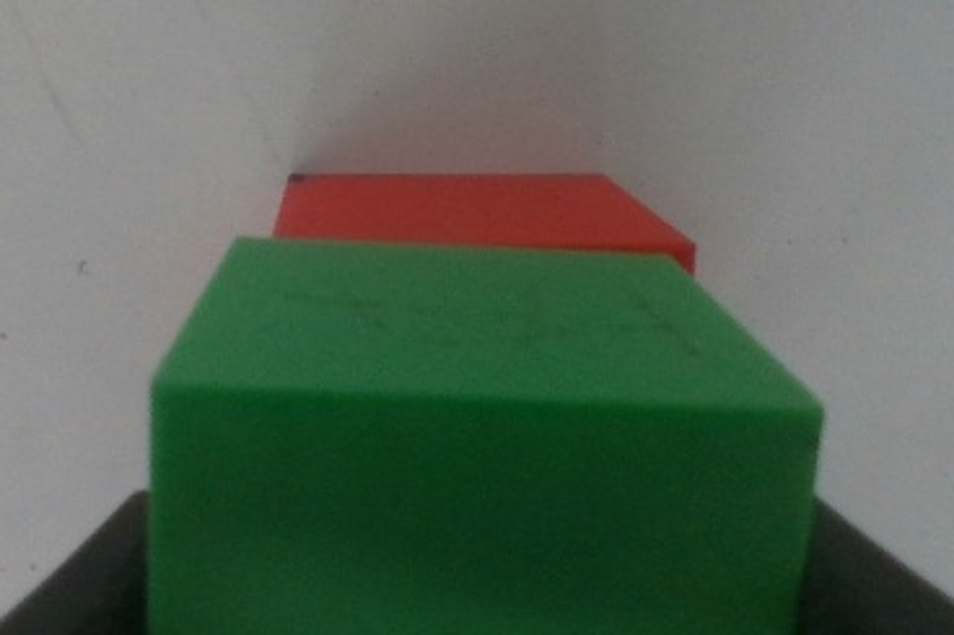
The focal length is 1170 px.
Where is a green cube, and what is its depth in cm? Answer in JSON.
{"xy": [486, 439], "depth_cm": 9.4}
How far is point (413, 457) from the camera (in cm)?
9.4
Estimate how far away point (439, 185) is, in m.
0.172
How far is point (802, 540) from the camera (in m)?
0.096
